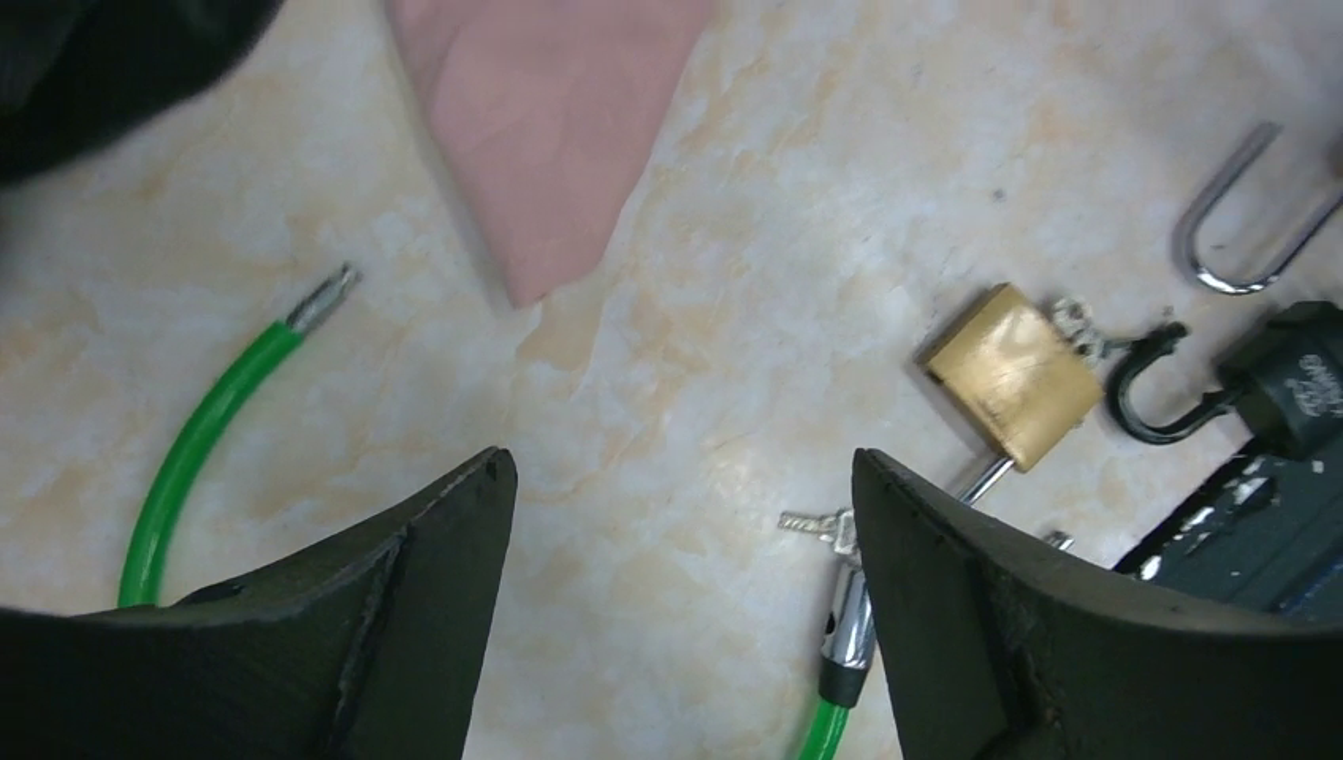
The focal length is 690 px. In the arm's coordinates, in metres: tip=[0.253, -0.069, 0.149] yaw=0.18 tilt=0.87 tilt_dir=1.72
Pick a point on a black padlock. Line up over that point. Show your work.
Black padlock: at (1280, 376)
Going straight down, the gripper lands at: (669, 427)
Offset right in the picture ≈ 0.260 m
Offset up in the picture ≈ 0.023 m
Picture right, in the arm's axes = (cos(yaw), sin(yaw)) = (cos(0.18), sin(0.18)) = (0.984, 0.179)
Picture up, in the arm's axes = (-sin(yaw), cos(yaw)) = (-0.179, 0.984)
Move = offset right · picture right + offset up · picture up = 0.260 · (0.984, 0.179) + 0.023 · (-0.179, 0.984) = (0.252, 0.069) m
Goal = tip + move = (0.253, -0.069) + (0.252, 0.069) = (0.505, 0.000) m
Distance to move = √(0.252² + 0.069²) = 0.261 m
Lined up to begin with (within 0.02 m)? 0.261 ≥ 0.02, so no
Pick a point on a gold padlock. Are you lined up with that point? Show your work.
Gold padlock: at (1014, 376)
Going straight down, the gripper lands at: (669, 427)
Offset right in the picture ≈ 0.142 m
Offset up in the picture ≈ 0.022 m
Picture right, in the arm's axes = (cos(yaw), sin(yaw)) = (cos(0.18), sin(0.18)) = (0.984, 0.179)
Picture up, in the arm's axes = (-sin(yaw), cos(yaw)) = (-0.179, 0.984)
Move = offset right · picture right + offset up · picture up = 0.142 · (0.984, 0.179) + 0.022 · (-0.179, 0.984) = (0.136, 0.047) m
Goal = tip + move = (0.253, -0.069) + (0.136, 0.047) = (0.389, -0.022) m
Distance to move = √(0.136² + 0.047²) = 0.144 m
Lined up (within 0.02 m)? 0.144 ≥ 0.02, so no
